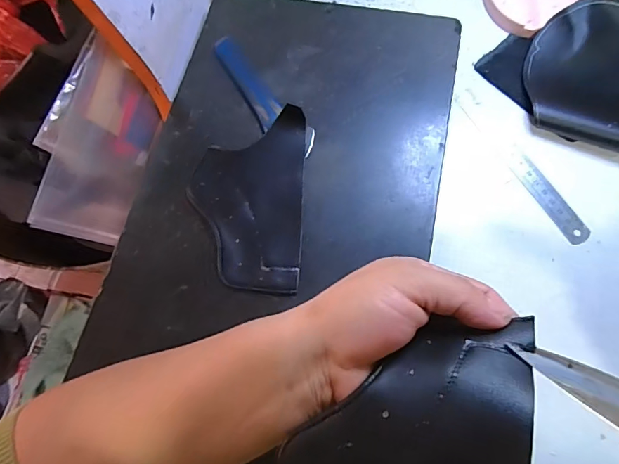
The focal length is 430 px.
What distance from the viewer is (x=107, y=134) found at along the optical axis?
394 millimetres

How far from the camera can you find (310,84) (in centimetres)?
38.7

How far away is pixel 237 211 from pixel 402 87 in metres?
0.183

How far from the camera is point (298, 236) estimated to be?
1.155ft

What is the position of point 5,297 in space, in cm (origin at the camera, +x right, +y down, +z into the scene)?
(-39.2, 7.9, 60.5)

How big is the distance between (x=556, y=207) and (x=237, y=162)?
0.901ft

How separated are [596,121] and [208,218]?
33.5 centimetres

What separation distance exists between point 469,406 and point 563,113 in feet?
0.916

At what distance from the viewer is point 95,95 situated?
0.370 metres

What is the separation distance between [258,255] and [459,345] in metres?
0.190

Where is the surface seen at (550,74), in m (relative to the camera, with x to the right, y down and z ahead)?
(0.222, -0.145, 0.370)

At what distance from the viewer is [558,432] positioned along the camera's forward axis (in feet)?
1.055

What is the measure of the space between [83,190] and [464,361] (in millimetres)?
333

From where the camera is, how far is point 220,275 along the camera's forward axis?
1.158 ft

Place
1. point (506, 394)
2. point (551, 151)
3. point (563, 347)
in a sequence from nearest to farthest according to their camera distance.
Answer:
point (506, 394)
point (563, 347)
point (551, 151)

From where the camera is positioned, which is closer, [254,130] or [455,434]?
[455,434]

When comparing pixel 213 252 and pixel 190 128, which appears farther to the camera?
pixel 190 128

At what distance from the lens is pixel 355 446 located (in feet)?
0.655

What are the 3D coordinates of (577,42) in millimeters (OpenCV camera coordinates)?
(249, -176, 368)

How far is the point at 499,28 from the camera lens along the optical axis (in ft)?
1.304

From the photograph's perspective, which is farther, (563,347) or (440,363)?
(563,347)

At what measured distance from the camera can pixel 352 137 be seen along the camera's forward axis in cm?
36.8

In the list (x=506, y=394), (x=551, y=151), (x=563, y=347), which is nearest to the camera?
(x=506, y=394)
